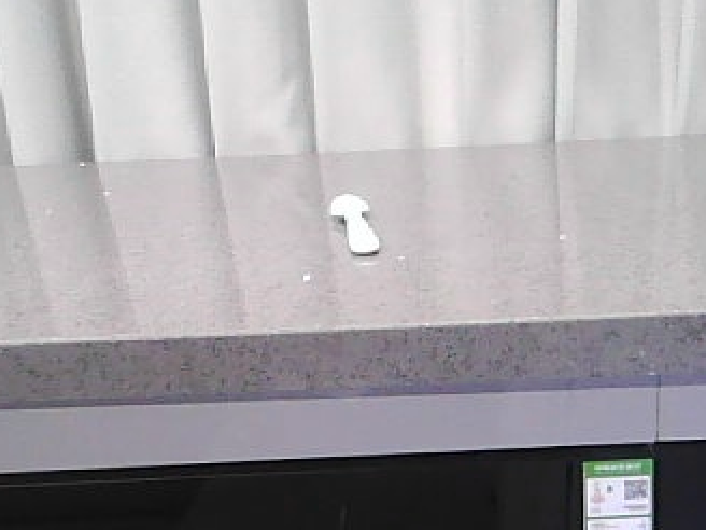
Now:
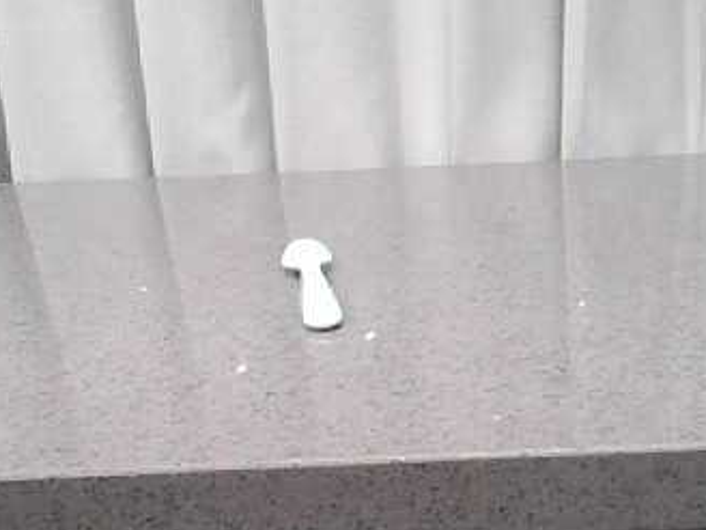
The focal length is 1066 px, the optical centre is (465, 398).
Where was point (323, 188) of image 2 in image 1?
[357, 164]
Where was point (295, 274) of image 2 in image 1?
[341, 220]
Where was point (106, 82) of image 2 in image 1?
[175, 78]
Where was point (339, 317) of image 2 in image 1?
[377, 246]
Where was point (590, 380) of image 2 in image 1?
[564, 281]
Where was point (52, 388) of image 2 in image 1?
[170, 291]
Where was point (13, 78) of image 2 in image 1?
[99, 75]
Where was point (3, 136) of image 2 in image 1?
[87, 124]
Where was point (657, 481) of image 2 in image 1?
[606, 340]
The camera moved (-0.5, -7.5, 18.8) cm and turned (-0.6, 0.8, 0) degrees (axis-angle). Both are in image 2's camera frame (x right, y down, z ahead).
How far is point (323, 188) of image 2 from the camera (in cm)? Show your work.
In image 1: (357, 164)
Lens distortion: small
Without the rotation = (357, 164) rotated by (0.6, -0.8, 0) degrees = (342, 152)
Shift in y = 152 - 188 = -36 px
Pixels from centre = 152 - 398 = -246 px
Depth = (focal length × move down - pixels from centre × move ahead) / shift = (1066 × (-7.5) - (-246) × 18.8) / (-36) = (-7995 - (-4624.8)) / (-36) = -3370.2 / (-36) = 93.6 cm
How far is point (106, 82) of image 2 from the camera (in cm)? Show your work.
In image 1: (175, 78)
Lens distortion: small
Without the rotation = (175, 78) rotated by (0.6, -0.8, 0) degrees = (158, 65)
Shift in x = 158 - 106 = 52 px
Pixels from centre = 158 - 465 = -307 px
Depth = (focal length × move right - pixels from centre × move ahead) / shift = (1066 × (-0.5) - (-307) × 18.8) / 52 = (-533 - (-5771.6)) / 52 = 5238.6 / 52 = 100.7 cm
